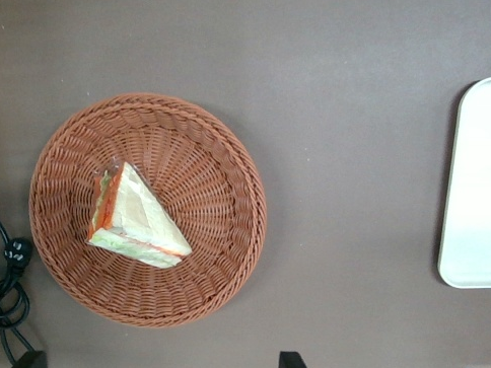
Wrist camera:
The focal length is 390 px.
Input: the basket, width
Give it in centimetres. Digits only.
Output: 29.1
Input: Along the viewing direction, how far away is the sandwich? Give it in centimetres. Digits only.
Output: 43.2
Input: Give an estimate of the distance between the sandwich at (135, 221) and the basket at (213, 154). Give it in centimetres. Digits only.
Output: 13.5
